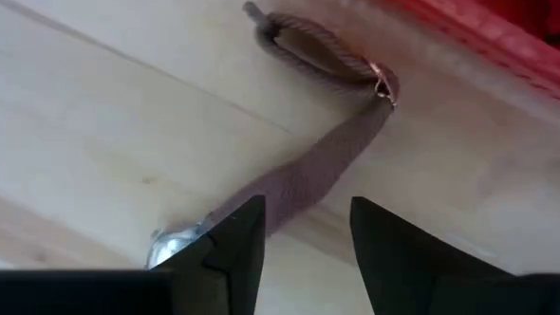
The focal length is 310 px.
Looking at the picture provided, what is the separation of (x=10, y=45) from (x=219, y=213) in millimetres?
126

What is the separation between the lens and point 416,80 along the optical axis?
0.382 ft

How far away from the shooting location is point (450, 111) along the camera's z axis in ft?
0.385

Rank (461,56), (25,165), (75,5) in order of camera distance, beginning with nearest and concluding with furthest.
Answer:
(461,56) → (75,5) → (25,165)

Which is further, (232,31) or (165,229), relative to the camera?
(165,229)

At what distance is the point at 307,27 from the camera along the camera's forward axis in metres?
0.114

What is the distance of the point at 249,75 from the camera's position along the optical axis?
12.7 centimetres

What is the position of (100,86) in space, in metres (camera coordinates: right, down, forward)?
(-0.083, -0.032, 0.141)

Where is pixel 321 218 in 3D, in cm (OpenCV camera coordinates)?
(1.8, 2.7, 13.8)

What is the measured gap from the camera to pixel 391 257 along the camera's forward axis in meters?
0.075

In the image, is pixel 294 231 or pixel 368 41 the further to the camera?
pixel 294 231

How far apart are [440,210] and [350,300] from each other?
2.34 inches

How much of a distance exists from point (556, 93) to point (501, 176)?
0.034m

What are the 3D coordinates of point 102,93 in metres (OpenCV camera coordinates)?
(-0.082, -0.030, 0.142)

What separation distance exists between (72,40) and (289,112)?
103 millimetres

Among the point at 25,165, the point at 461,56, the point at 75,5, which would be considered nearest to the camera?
the point at 461,56

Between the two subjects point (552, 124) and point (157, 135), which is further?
point (157, 135)

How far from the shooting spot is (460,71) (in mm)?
113

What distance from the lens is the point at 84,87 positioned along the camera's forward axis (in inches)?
5.62

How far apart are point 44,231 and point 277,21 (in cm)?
16.8

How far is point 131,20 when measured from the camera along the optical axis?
130 mm

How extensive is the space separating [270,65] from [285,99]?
14 mm

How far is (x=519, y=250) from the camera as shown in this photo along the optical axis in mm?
126
